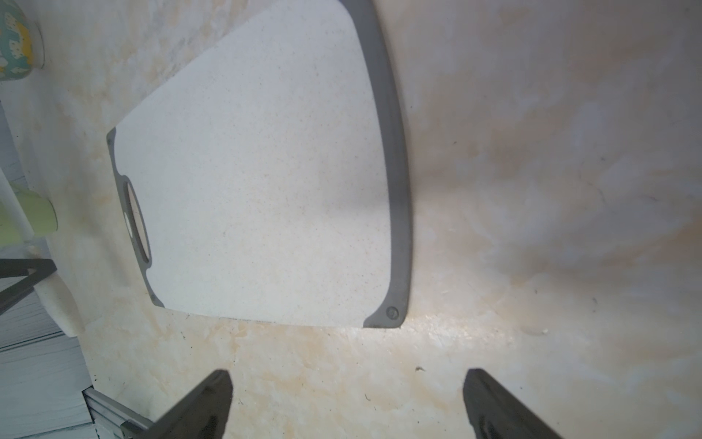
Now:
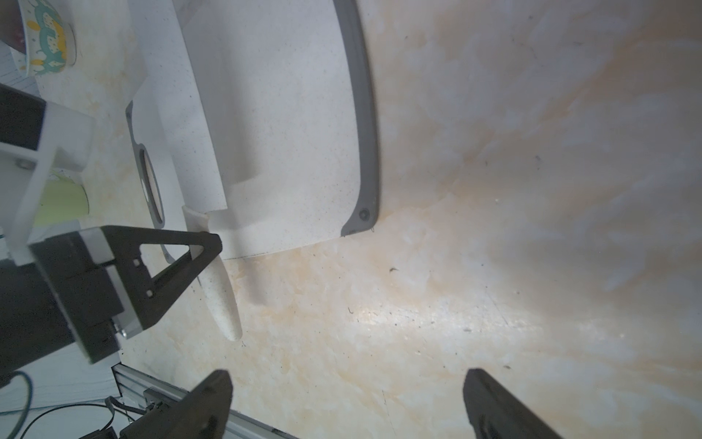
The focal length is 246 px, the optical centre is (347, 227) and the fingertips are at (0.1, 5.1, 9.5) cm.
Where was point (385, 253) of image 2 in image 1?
[412, 351]
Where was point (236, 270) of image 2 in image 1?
[235, 328]
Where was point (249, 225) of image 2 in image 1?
[254, 290]
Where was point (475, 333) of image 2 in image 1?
out of view
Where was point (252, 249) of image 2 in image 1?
[257, 315]
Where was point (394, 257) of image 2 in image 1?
[421, 358]
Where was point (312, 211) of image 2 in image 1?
[331, 295]
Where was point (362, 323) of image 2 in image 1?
[380, 412]
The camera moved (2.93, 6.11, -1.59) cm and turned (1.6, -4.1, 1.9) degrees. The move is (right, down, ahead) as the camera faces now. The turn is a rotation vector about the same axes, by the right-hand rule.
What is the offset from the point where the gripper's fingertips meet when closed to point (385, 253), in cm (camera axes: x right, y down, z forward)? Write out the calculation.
Match in image 1: (412, 351)
Lens distortion: small
With the camera's turn undone = (412, 351) rotated by (-1.6, 4.1, -1.9) degrees = (437, 360)
Disparity in y = 360 - 253 = 107 px
Pixels from centre = 360 - 227 = 133 px
Depth = (focal length * move down - pixels from centre * move ahead) / disparity = (246 * 6.11 - 133 * (-1.59)) / 107 = (1503.06 - (-211.47)) / 107 = 1714.53 / 107 = 16.0 cm
Right of the camera = (x - centre x) * depth / focal length = (385 - 347) * 16.0 / 246 = 2.5 cm
Down from the camera = (y - centre y) * depth / focal length = (253 - 227) * 16.0 / 246 = 1.7 cm
From the fingertips = (right, down, depth) - fingertips = (2.5, 1.7, 16.0) - (0.1, 5.1, 9.5) = (2.4, -3.4, 6.5) cm
Is that point where the fingertips would close? no
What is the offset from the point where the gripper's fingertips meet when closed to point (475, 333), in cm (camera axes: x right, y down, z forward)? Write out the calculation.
Match in image 1: out of view, so can't triangulate
Estimated depth: about 14.8 cm
Right of the camera: about 7.7 cm
Down from the camera: about 6.0 cm
From the fingertips = (right, down, depth) - fingertips = (7.7, 6.0, 14.8) - (0.1, 5.1, 9.5) = (7.6, 0.9, 5.3) cm
Is that point where the fingertips would close? no
